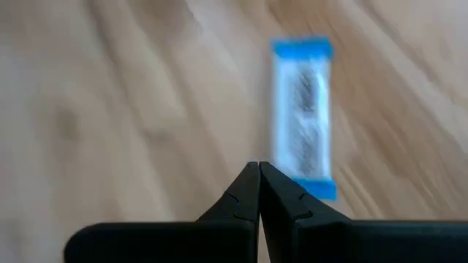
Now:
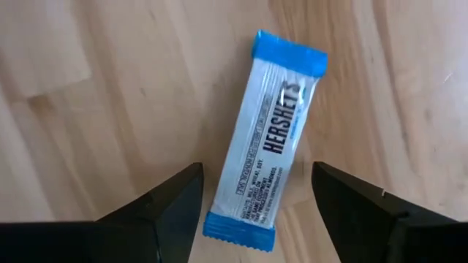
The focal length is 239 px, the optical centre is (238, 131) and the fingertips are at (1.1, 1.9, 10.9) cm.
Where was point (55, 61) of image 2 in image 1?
[161, 105]
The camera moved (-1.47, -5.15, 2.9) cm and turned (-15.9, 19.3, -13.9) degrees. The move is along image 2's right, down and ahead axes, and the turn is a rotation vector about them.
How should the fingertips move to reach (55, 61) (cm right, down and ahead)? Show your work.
Match in image 1: (161, 105)
Lens distortion: small
Corrected for the turn = (161, 105) rotated by (15.9, -19.3, 13.9) degrees = (65, -15)
Shift in y = -15 − 61 = -76 px
Pixels from centre = -15 − 131 = -146 px
Depth = (focal length × move down − pixels from centre × move ahead) / shift = (239 × (-5.15) − (-146) × 2.9) / (-76) = (-1230.85 − (-423.4)) / (-76) = -807.45 / (-76) = 10.6 cm
Right of the camera ≈ -8.3 cm
Down from the camera ≈ -3.2 cm
Offset = (right, down, depth) − fingertips = (-8.3, -3.2, 10.6) − (1.1, 1.9, 10.9) = (-9.4, -5.1, -0.3) cm
If I closed now, would that point be between the fingertips? no
